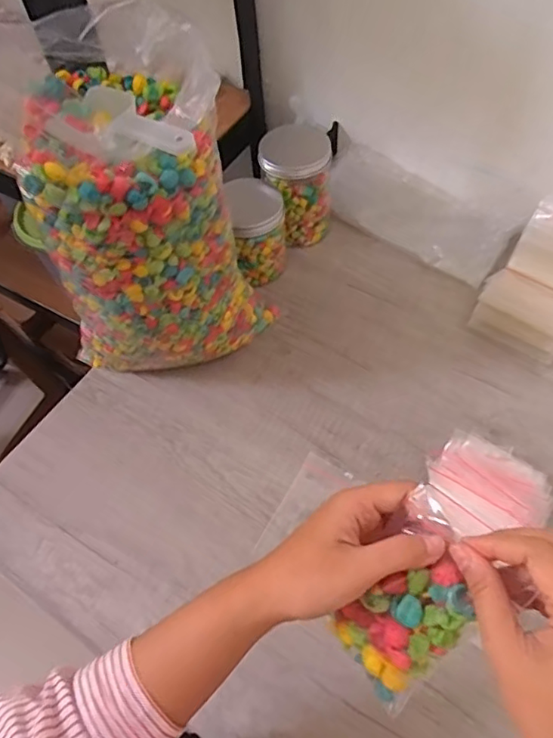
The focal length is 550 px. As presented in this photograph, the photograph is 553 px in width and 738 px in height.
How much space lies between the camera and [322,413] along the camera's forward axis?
2.038 ft

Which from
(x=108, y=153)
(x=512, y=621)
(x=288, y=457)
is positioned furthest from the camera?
(x=288, y=457)

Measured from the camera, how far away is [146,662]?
304 mm

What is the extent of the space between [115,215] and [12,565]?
360 millimetres

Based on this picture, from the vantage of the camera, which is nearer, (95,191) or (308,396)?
(95,191)

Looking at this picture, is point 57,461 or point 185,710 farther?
point 57,461

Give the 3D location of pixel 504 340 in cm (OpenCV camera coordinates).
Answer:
(26.3, -3.3, 64.6)

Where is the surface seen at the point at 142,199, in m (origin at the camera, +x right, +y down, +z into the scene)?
(-0.101, -0.127, 0.412)

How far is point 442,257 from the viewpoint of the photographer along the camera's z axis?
0.728m

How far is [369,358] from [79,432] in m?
0.344

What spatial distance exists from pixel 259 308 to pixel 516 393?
0.310 meters

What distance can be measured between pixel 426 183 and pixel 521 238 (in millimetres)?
159

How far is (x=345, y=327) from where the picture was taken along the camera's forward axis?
0.688 m

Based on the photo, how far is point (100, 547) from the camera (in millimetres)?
544

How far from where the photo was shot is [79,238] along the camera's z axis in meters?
0.443

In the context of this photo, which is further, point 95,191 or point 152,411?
point 152,411

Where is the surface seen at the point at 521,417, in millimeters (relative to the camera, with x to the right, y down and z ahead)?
(266, 53, 607)

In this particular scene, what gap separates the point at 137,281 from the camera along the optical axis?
485 mm

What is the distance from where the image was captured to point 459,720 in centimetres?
44.9

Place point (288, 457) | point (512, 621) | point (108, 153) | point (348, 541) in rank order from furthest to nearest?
1. point (288, 457)
2. point (108, 153)
3. point (348, 541)
4. point (512, 621)

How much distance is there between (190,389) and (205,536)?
0.175 meters

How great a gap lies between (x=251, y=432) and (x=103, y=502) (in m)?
0.172

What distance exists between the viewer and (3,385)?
1.611 m
